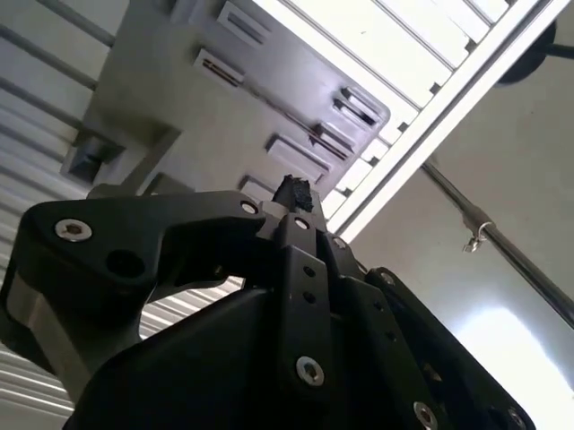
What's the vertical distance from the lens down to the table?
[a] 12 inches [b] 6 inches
[a]
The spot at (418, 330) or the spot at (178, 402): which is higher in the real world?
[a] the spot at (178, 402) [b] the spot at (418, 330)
[a]
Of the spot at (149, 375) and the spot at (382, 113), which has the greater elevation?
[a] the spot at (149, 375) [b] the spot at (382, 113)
[a]
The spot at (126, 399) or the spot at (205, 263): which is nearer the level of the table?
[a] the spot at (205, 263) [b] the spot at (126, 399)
[a]
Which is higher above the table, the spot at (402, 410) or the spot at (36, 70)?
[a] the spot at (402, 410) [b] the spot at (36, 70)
[a]
